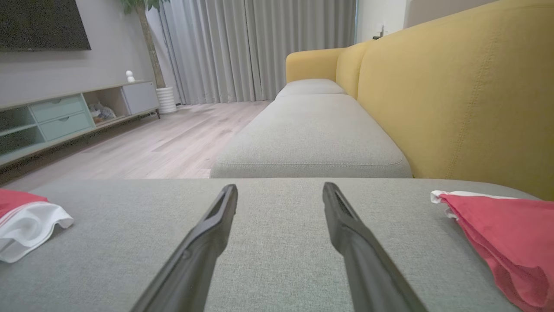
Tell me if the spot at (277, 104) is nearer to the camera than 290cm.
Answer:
Yes.
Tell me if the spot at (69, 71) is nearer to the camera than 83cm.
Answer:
No.
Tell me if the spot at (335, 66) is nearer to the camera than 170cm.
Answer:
No.
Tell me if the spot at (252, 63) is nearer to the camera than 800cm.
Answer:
Yes.
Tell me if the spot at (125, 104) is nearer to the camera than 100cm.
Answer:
No.
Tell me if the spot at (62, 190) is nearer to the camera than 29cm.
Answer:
No.
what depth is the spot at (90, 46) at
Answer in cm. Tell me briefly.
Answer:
222cm.
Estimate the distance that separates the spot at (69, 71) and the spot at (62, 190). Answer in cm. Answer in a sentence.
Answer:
I'd say 249cm.
